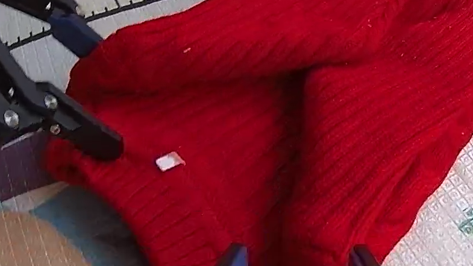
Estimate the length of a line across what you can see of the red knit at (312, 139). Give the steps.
Real size: about 17.0 cm
Edge pixels: (150, 21), (416, 215)
Size in pixels = sqrt((416 - 150)^2 + (215 - 21)^2) = 329 px
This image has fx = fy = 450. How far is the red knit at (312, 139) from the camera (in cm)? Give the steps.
Depth = focal length * real size / size in pixels = 450 * 17.0 / 329 = 23.3 cm
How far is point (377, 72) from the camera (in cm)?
25.7
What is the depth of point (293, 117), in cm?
24.6
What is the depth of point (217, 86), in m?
0.245
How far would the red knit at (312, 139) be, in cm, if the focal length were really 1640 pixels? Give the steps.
Depth = focal length * real size / size in pixels = 1640 * 17.0 / 329 = 84.7 cm
